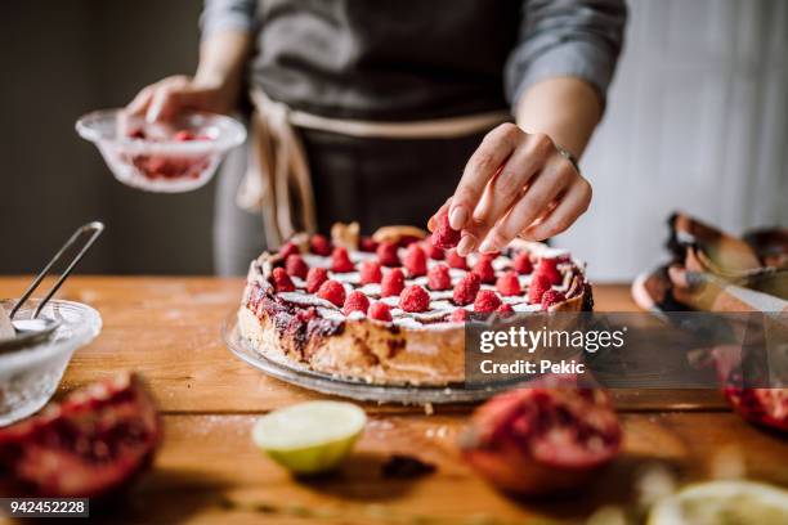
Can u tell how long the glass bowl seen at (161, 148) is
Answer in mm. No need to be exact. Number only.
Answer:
138
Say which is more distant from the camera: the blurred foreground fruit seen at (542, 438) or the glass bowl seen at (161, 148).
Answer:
glass bowl
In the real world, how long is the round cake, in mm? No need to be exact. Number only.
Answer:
250
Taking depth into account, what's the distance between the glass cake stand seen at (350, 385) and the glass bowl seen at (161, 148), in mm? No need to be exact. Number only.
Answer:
323
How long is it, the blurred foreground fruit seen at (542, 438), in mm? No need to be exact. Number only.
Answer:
86
